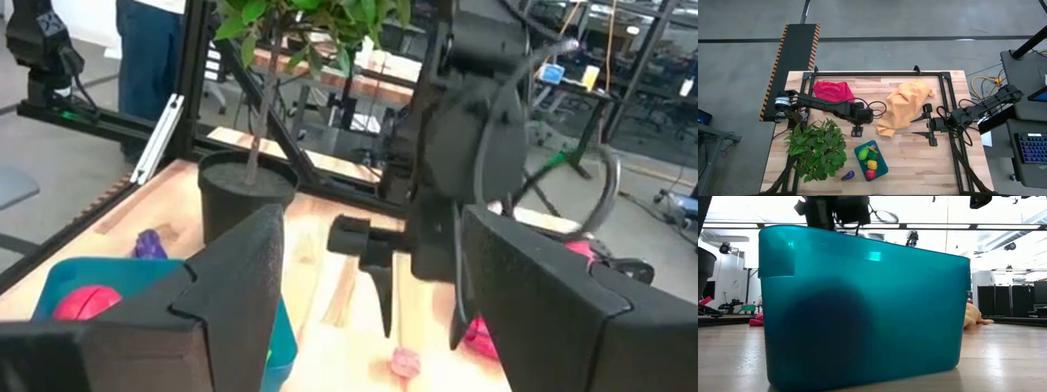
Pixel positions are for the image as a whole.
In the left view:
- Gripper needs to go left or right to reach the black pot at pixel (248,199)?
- Pretty sure it's left.
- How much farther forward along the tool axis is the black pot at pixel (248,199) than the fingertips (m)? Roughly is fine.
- Still 0.34 meters.
